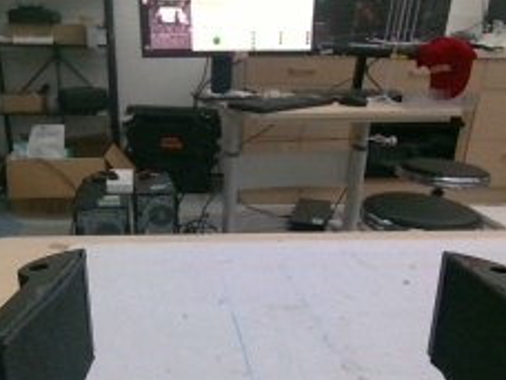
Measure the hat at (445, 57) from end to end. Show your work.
Real size ≈ 18.5 cm
Opposite edges: (435, 40), (464, 88)
Apparent size = √((464 - 435)² + (88 - 40)²) = 56 px
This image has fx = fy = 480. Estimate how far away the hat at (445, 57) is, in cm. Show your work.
Distance from the camera = focal length · real size / apparent size = 480 · 18.5 / 56 = 158.6 cm
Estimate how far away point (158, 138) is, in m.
2.750
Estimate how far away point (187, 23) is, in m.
1.593
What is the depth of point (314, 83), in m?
2.507
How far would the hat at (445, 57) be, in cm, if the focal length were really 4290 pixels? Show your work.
Distance from the camera = focal length · real size / apparent size = 4290 · 18.5 / 56 = 1417.2 cm
